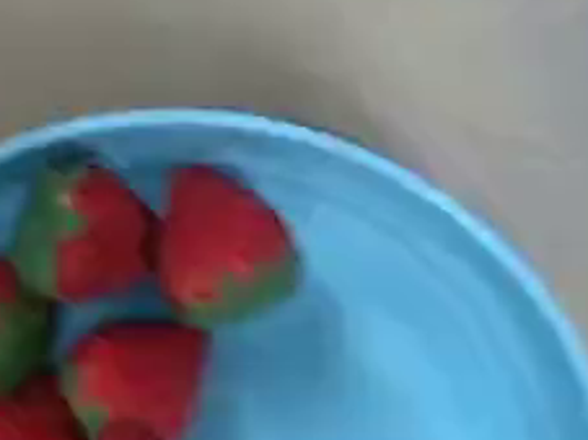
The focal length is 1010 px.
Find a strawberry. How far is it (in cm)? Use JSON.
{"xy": [226, 244], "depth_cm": 21.1}
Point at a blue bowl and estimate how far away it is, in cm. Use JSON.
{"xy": [423, 392], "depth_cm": 23.9}
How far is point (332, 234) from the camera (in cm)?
23.1
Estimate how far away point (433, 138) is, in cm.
23.2
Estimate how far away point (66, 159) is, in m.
0.220
